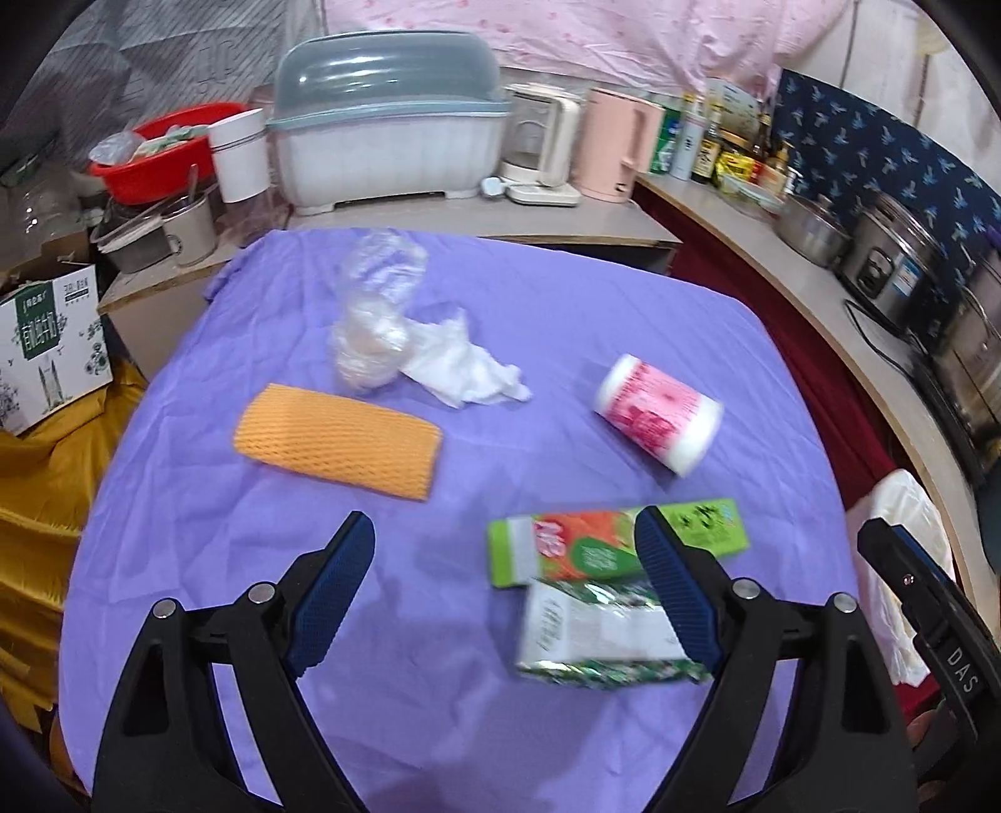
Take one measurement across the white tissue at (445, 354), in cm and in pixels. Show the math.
Physical size ≈ 8.4 cm
Opposite edges: (412, 319), (491, 402)
Apparent size = √((491 - 412)² + (402 - 319)²) = 115 px
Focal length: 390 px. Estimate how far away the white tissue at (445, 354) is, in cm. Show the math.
Distance = focal length × physical size / apparent size = 390 × 8.4 / 115 = 28.5 cm
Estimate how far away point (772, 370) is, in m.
0.38
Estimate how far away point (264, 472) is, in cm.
21.8
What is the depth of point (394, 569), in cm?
19.8
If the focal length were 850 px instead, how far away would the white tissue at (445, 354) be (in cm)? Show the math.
Distance = focal length × physical size / apparent size = 850 × 8.4 / 115 = 62.1 cm
